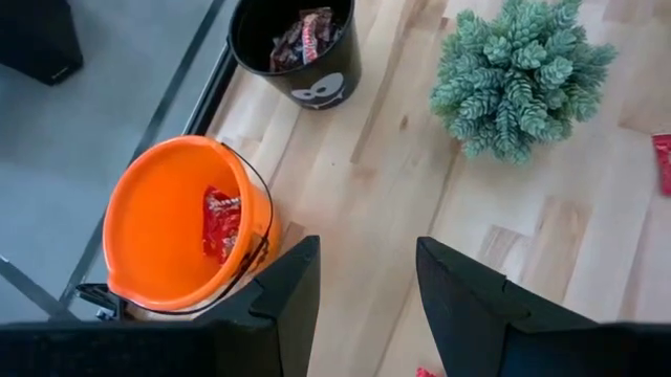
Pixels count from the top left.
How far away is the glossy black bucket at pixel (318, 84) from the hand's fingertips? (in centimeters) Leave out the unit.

30.9

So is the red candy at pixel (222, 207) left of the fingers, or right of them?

left

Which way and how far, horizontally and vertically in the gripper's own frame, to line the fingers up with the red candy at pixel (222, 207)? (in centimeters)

left 14.9 and down 10.1

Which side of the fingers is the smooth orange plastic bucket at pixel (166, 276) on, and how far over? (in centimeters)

left 19.2

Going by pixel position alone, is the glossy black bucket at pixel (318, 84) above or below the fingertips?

above

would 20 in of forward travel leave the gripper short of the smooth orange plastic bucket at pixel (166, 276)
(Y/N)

N

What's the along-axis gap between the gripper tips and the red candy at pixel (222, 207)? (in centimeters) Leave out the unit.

27.6

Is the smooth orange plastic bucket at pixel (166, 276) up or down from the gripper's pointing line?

down

